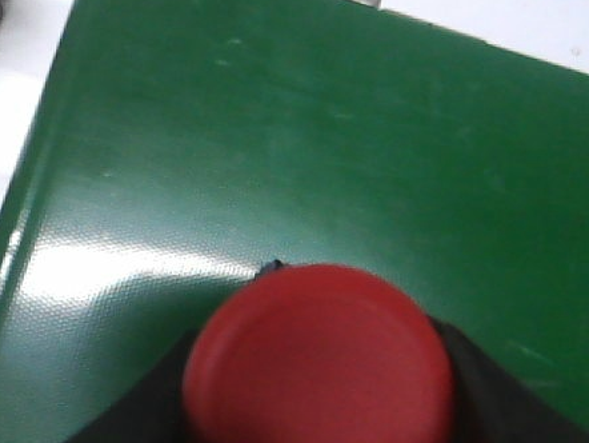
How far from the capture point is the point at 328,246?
0.552 ft

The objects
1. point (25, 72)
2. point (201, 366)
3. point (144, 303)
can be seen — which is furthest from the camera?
point (25, 72)

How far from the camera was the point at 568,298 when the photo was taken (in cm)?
17.4

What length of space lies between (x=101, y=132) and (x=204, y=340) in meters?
0.08

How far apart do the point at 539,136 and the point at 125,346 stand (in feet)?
0.40

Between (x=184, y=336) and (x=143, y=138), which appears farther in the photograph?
(x=143, y=138)

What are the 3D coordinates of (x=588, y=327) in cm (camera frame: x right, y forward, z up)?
(7.8, 17.3, -2.8)

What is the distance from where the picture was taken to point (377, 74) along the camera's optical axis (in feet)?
0.58

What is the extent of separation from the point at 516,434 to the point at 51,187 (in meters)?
0.12

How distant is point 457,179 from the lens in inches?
6.88

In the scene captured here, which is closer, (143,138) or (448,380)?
(448,380)

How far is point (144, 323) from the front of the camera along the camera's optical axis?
0.524 ft

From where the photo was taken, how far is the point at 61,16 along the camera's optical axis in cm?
23.9

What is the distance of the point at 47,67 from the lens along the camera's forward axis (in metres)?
0.24

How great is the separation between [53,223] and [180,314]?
38mm

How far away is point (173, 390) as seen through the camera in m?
0.10

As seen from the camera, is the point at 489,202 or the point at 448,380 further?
the point at 489,202

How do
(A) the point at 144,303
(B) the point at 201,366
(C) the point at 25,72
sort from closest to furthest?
(B) the point at 201,366 → (A) the point at 144,303 → (C) the point at 25,72

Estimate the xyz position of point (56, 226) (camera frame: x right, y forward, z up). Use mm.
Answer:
(-58, 161, -1)

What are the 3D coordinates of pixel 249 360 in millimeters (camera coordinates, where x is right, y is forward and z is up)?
(-7, 97, -21)

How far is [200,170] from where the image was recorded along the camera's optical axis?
167mm

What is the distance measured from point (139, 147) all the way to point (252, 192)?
3.1cm

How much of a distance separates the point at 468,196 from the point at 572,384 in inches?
2.21
